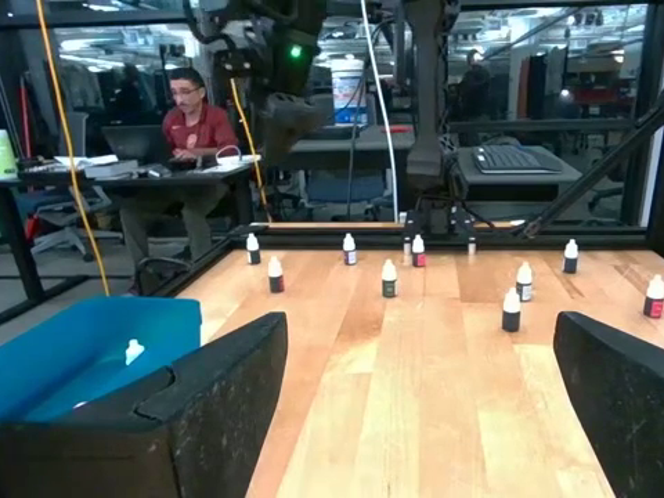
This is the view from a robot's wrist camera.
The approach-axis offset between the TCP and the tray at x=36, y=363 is 23 cm.
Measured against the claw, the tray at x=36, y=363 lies left.
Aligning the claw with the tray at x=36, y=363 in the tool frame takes 31 cm to the left and 16 cm down.
